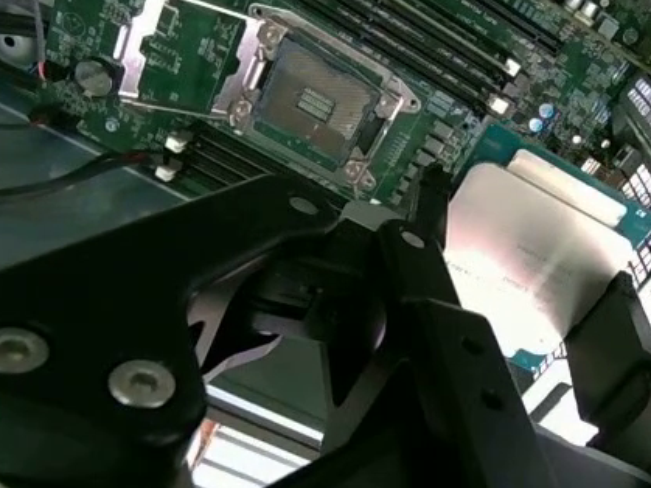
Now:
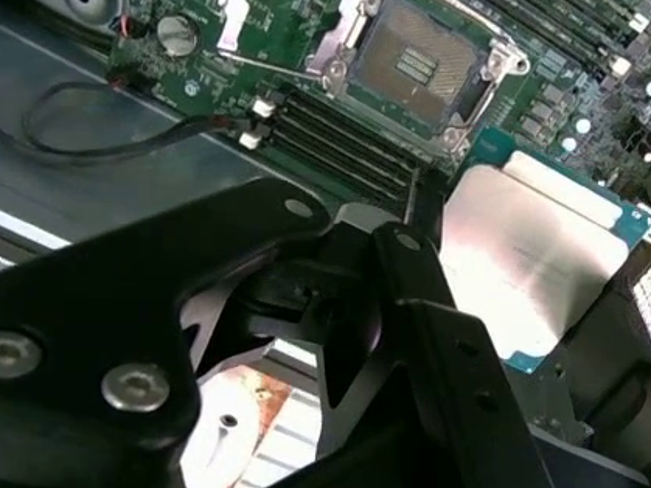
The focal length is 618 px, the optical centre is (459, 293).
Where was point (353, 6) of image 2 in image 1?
[251, 53]
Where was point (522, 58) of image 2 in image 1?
[414, 97]
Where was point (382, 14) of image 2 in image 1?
[280, 59]
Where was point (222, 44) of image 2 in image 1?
[123, 91]
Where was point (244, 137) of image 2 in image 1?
[159, 171]
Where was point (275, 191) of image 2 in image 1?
on the gripper
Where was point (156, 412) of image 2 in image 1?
on the gripper
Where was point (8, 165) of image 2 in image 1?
out of view
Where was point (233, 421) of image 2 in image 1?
hidden
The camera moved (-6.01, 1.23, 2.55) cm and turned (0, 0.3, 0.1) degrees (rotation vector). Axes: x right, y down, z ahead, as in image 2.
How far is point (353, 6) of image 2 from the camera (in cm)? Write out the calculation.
In image 1: (251, 53)
Lens distortion: small
Without the rotation = (251, 53) rotated by (0, -0.3, -0.1) degrees = (247, 53)
Disparity in x = 247 − 353 = -106 px
Pixels from centre = 247 − 459 = -212 px
Depth = (focal length × move right − pixels from centre × move ahead) / disparity = (618 × (-6.01) − (-212) × 2.55) / (-106) = (-3714.18 − (-540.6)) / (-106) = -3173.58 / (-106) = 29.9 cm
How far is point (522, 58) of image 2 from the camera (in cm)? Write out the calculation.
In image 1: (414, 97)
Lens distortion: small
Without the rotation = (414, 97) rotated by (0, -0.3, -0.1) degrees = (410, 97)
Disparity in x = 410 − 522 = -112 px
Pixels from centre = 410 − 459 = -49 px
Depth = (focal length × move right − pixels from centre × move ahead) / disparity = (618 × (-6.01) − (-49) × 2.55) / (-112) = (-3714.18 − (-124.95)) / (-112) = -3589.23 / (-112) = 32.0 cm
